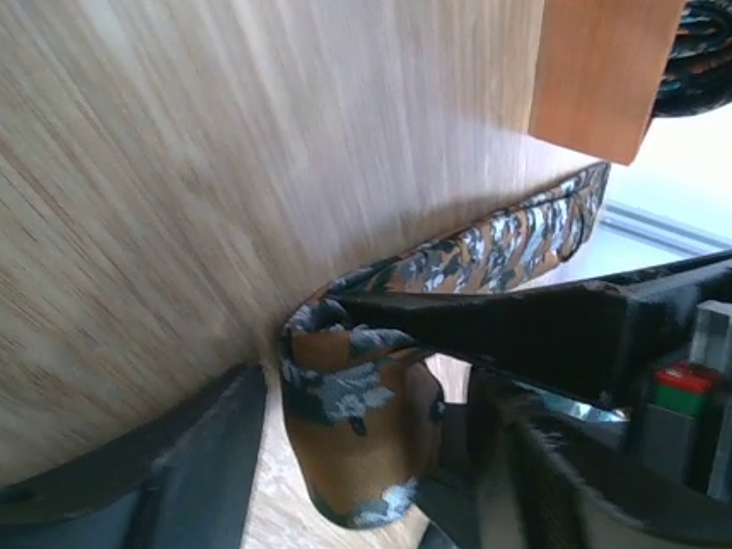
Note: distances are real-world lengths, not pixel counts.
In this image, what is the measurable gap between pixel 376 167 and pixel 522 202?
0.189 metres

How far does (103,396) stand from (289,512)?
11.8 cm

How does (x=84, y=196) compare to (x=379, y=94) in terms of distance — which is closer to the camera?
(x=84, y=196)

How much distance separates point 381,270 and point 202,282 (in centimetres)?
7.9

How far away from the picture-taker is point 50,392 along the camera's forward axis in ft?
0.320

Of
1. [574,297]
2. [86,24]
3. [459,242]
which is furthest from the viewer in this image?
[459,242]

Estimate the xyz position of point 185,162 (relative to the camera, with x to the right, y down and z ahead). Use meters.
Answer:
(-0.029, -0.018, 0.106)

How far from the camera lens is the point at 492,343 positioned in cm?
13.7

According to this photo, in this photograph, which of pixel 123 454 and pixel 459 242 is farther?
pixel 459 242

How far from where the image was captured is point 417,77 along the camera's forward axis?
0.574 ft

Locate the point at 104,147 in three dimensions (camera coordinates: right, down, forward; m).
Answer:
(-0.035, -0.017, 0.090)

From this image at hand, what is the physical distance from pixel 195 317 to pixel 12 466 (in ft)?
0.131

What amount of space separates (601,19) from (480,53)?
6.8 cm

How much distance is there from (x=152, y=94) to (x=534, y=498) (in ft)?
0.248

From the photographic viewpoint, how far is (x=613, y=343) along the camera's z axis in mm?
119

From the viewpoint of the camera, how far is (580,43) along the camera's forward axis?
0.259m

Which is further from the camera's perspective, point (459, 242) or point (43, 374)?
point (459, 242)

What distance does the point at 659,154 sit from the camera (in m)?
0.739

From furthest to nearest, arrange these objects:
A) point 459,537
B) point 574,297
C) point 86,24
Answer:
point 459,537, point 574,297, point 86,24

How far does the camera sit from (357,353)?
135mm

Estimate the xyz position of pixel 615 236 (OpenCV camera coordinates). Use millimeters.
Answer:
(311, -48, 832)

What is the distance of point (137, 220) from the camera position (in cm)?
10.1

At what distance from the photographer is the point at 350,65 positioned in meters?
0.141
